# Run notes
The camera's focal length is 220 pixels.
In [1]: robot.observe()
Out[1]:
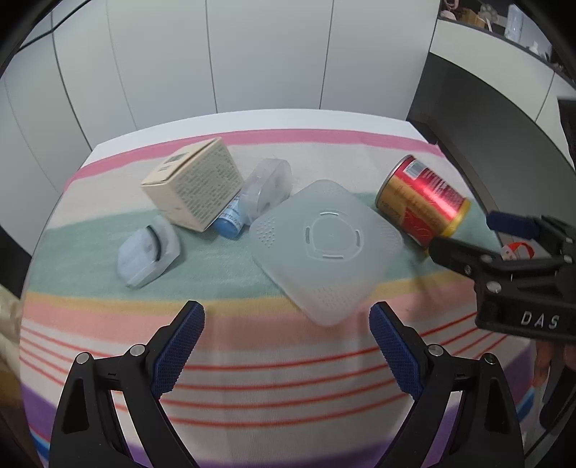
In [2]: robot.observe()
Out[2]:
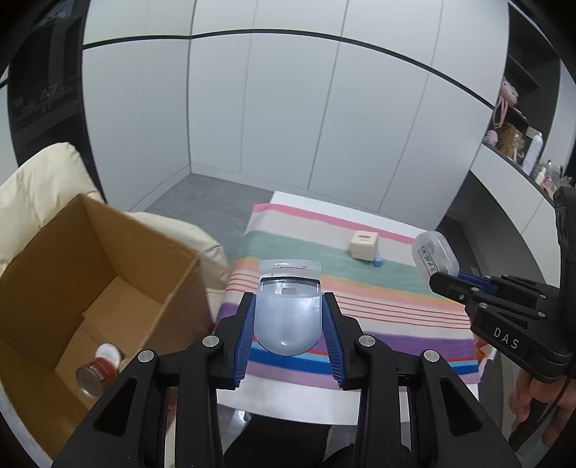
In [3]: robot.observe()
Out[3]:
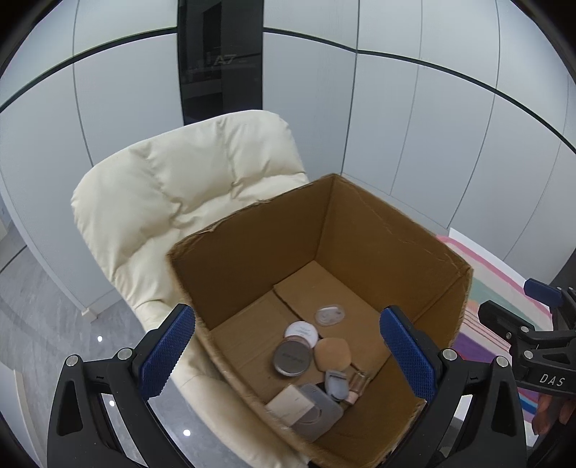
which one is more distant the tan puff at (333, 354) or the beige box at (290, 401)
I'd go with the tan puff.
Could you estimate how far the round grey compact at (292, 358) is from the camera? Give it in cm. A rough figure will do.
28 cm from the camera.
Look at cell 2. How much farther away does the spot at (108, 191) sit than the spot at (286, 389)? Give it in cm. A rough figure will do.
56 cm.
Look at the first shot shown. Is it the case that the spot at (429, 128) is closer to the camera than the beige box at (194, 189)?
No.
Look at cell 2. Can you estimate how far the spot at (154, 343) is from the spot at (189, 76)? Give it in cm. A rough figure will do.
Best guess: 150 cm.
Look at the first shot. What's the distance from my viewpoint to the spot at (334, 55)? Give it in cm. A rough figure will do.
It's roughly 63 cm from the lens.
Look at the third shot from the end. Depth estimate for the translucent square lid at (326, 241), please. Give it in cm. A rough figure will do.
13 cm, roughly.
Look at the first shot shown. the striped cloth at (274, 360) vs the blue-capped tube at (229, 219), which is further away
My answer is the blue-capped tube.
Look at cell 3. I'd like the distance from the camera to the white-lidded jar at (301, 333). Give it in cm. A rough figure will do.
Roughly 35 cm from the viewpoint.
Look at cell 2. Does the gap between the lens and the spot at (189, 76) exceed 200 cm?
No.
